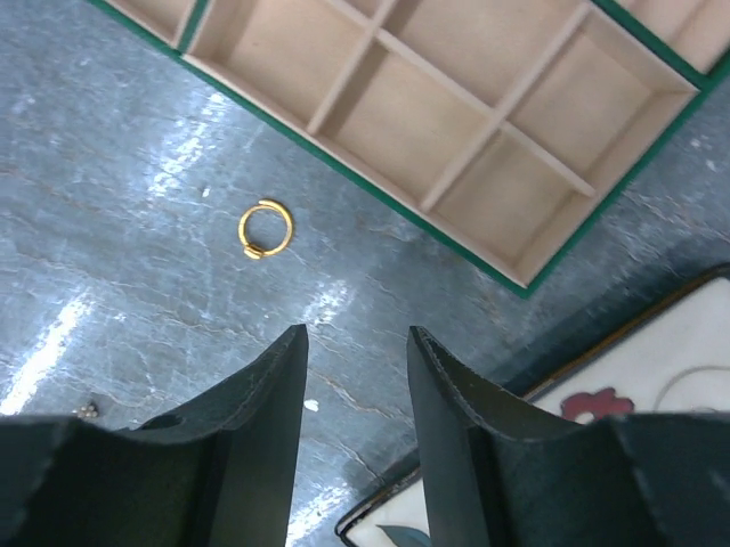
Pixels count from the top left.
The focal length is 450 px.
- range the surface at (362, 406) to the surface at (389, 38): 6 in
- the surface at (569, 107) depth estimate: 6 in
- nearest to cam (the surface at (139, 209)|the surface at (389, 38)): the surface at (389, 38)
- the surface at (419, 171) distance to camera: 7 in
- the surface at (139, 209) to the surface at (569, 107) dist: 7 in
